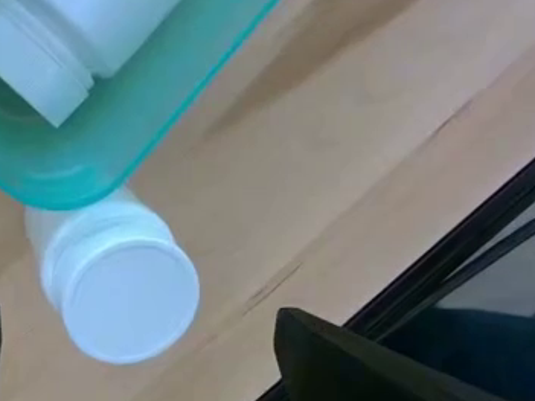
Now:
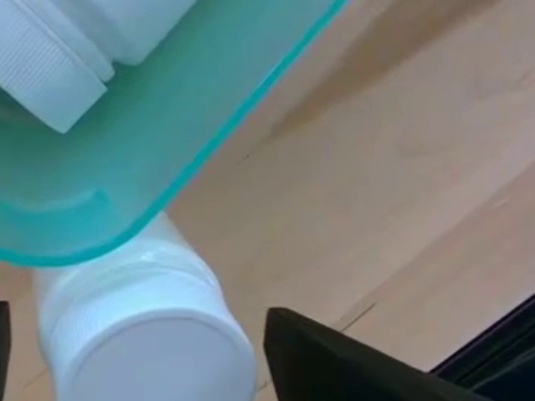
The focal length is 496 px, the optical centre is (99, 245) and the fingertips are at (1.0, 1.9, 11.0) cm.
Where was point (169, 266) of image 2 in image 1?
[135, 217]
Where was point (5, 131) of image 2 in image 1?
[13, 128]
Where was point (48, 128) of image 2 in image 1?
[46, 123]
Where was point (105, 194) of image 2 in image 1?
[91, 167]
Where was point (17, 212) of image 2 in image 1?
[29, 176]
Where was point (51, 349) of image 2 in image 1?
[54, 282]
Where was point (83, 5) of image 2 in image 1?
[72, 34]
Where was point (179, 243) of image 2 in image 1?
[140, 204]
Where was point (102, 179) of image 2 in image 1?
[86, 159]
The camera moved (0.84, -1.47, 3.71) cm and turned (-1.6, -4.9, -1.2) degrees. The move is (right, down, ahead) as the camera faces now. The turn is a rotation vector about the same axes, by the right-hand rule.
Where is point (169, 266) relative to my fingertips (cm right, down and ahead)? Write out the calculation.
In image 1: (135, 217)
Lens distortion: small
With the camera's turn undone = (135, 217) rotated by (1.6, 4.9, 1.2) degrees = (179, 204)
Disparity in y = 204 − 266 = -62 px
Pixels from centre = 204 − 245 = -41 px
Depth = (focal length × move down − pixels from centre × move ahead) ÷ disparity = (496 × (-1.47) − (-41) × 3.71) ÷ (-62) = (-729.12 − (-152.11)) ÷ (-62) = -577.01 ÷ (-62) = 9.3 cm
Right of the camera = (x − centre x) × depth ÷ focal length = (169 − 99) × 9.3 ÷ 496 = 1.3 cm
Down from the camera = (y − centre y) × depth ÷ focal length = (266 − 245) × 9.3 ÷ 496 = 0.4 cm
From the fingertips = (right, down, depth) − fingertips = (1.3, 0.4, 9.3) − (1.0, 1.9, 11.0) = (0.3, -1.5, -1.7) cm
If I closed now, would that point be between the fingertips? no
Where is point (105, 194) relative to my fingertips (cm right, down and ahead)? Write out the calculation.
In image 1: (91, 167)
Lens distortion: small
With the camera's turn undone = (91, 167) rotated by (1.6, 4.9, 1.2) degrees = (135, 153)
Disparity in y = 153 − 194 = -41 px
Pixels from centre = 153 − 245 = -92 px
Depth = (focal length × move down − pixels from centre × move ahead) ÷ disparity = (496 × (-1.47) − (-92) × 3.71) ÷ (-41) = (-729.12 − (-341.32)) ÷ (-41) = -387.8 ÷ (-41) = 9.5 cm
Right of the camera = (x − centre x) × depth ÷ focal length = (105 − 99) × 9.5 ÷ 496 = 0.1 cm
Down from the camera = (y − centre y) × depth ÷ focal length = (194 − 245) × 9.5 ÷ 496 = -1.0 cm
From the fingertips = (right, down, depth) − fingertips = (0.1, -1.0, 9.5) − (1.0, 1.9, 11.0) = (-0.9, -2.9, -1.5) cm
If I closed now, would that point be between the fingertips? no
